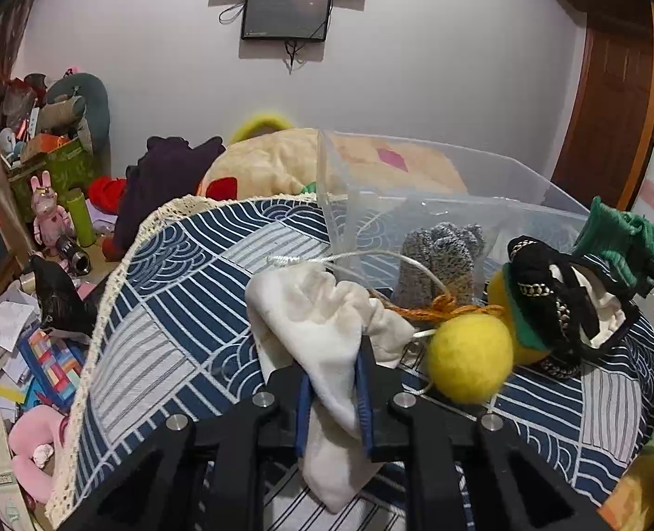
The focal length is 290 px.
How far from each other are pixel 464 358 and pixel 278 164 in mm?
585

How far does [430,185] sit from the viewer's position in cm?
31.4

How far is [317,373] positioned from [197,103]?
4.969 feet

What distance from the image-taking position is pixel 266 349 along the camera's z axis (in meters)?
0.115

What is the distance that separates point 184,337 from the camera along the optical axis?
0.154 metres

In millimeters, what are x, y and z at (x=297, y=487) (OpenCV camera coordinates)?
(-14, 96, 96)

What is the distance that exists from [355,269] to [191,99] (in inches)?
57.45

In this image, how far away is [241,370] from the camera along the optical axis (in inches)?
5.58

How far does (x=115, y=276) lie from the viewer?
0.206 metres

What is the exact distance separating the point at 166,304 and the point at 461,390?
18.6 cm

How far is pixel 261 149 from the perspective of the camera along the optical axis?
646 millimetres

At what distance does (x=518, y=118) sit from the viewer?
144.3cm

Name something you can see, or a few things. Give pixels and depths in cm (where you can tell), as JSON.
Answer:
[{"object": "white drawstring pouch", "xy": [330, 317], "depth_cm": 11.5}, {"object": "blue wave-pattern cloth", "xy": [186, 299], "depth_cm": 18.0}, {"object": "clear plastic bin", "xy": [427, 197]}]

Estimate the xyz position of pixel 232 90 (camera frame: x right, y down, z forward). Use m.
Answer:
(-0.469, -0.866, 1.165)

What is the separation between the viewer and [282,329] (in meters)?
0.105

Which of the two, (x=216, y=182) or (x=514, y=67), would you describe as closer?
(x=216, y=182)

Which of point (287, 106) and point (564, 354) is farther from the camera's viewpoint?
point (287, 106)

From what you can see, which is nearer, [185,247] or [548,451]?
[548,451]
